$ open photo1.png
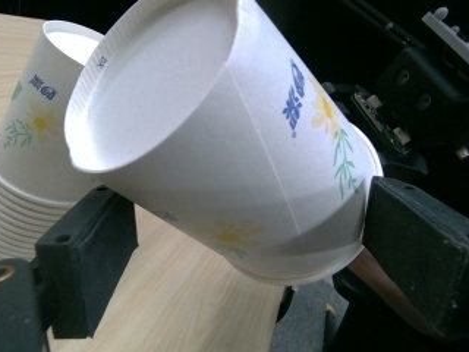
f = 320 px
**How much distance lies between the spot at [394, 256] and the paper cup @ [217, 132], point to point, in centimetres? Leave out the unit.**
5.2

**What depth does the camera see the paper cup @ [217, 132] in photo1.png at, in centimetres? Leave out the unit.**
6.7

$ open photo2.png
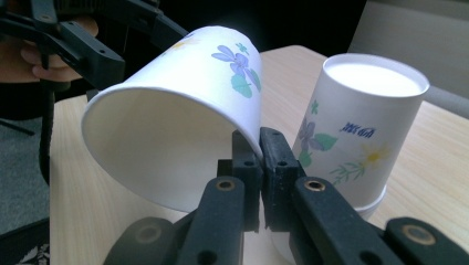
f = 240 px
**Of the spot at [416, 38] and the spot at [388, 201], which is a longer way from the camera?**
spot at [416, 38]

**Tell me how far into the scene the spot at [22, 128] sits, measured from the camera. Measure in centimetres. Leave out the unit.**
142.8

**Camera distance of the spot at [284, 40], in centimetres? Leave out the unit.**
112.8

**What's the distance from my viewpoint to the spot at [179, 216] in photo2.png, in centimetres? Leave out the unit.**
26.1

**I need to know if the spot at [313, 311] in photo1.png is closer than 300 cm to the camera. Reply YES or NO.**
YES

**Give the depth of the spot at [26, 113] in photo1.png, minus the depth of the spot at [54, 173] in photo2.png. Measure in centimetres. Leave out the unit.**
-15.6

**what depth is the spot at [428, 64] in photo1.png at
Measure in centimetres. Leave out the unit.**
17.3

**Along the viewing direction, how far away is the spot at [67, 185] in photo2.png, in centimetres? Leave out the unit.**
29.2

